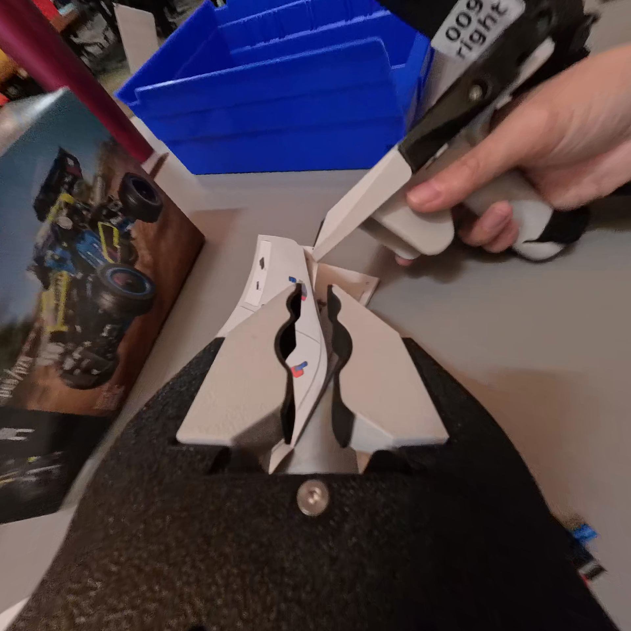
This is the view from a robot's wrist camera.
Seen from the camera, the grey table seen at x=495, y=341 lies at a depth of 7 in.
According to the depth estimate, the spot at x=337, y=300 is 5 in from the camera.
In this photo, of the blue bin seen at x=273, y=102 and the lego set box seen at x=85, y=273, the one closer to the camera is the lego set box.
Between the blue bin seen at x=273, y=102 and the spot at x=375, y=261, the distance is 7 in.
